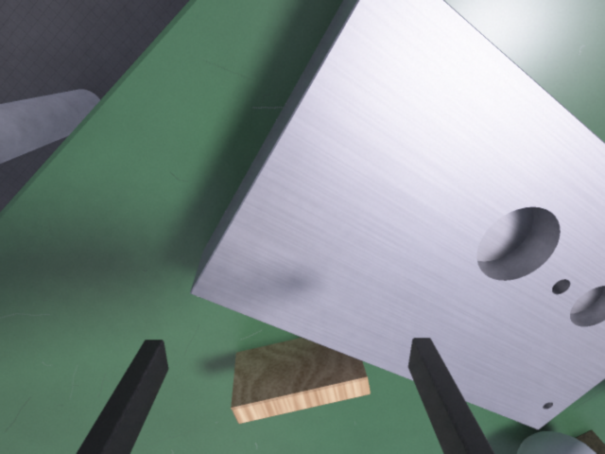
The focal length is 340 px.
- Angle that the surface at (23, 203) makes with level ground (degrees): 0
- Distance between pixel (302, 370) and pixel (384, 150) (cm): 11.8
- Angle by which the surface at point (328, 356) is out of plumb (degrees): 0
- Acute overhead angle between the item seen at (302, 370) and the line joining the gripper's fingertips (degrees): 12
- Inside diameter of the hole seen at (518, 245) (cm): 3.5
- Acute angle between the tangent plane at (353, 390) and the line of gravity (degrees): 90
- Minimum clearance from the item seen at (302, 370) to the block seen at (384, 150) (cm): 0.6
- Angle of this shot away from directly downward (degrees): 27
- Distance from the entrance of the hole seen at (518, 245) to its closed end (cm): 1.5
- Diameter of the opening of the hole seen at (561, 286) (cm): 0.8
